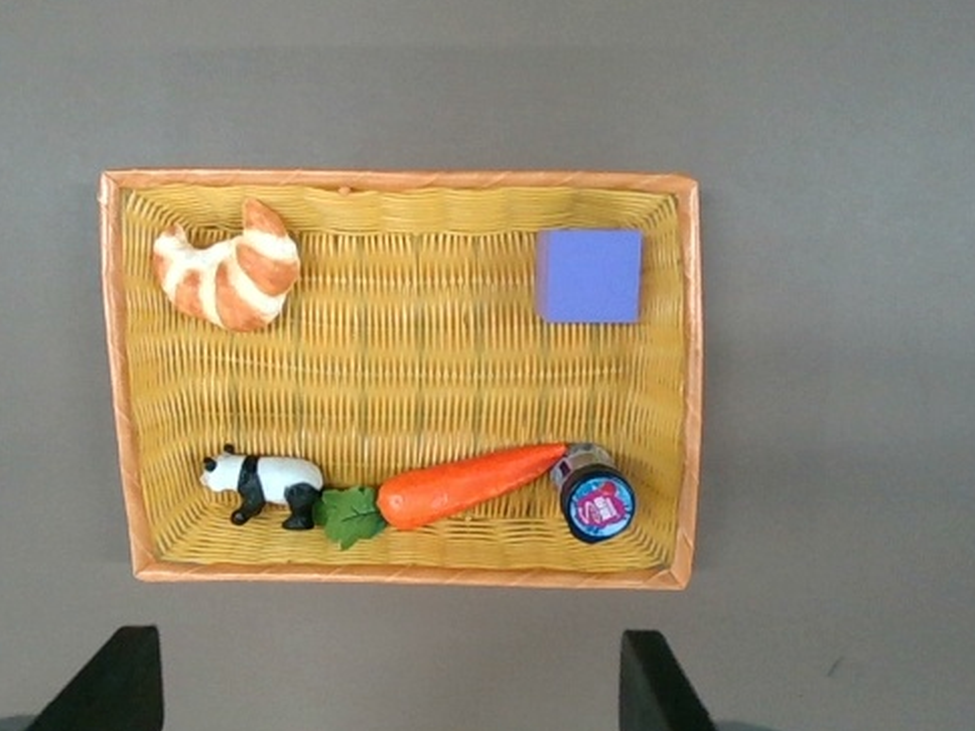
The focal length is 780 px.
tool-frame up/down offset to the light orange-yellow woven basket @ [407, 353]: up by 0.05 metres
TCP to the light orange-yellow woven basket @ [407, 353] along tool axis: 0.43 metres
